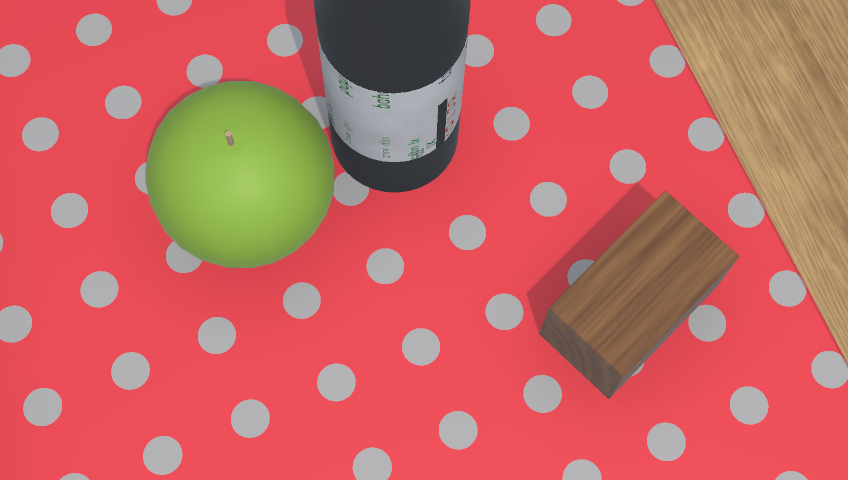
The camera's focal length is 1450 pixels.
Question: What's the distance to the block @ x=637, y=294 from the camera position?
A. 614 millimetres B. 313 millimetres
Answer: A

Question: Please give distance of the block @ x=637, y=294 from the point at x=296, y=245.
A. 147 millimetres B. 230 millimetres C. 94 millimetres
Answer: A

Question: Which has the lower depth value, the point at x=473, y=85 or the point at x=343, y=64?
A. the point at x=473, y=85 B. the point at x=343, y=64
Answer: B

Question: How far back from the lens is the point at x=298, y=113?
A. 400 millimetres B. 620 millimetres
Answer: B

